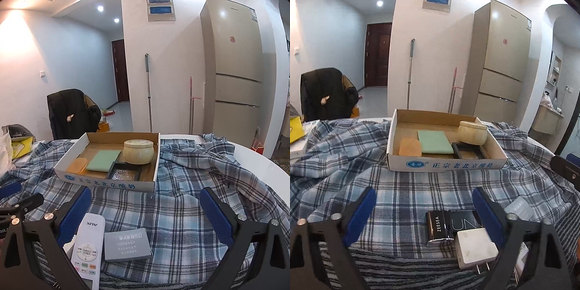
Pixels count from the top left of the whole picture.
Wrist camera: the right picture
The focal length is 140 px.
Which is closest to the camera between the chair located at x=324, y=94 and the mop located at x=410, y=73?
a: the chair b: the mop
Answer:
a
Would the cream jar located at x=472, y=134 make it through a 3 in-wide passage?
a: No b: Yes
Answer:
b
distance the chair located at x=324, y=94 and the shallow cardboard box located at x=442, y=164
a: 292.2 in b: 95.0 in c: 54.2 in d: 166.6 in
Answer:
c
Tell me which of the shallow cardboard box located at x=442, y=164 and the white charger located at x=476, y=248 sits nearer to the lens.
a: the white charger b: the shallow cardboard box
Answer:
a
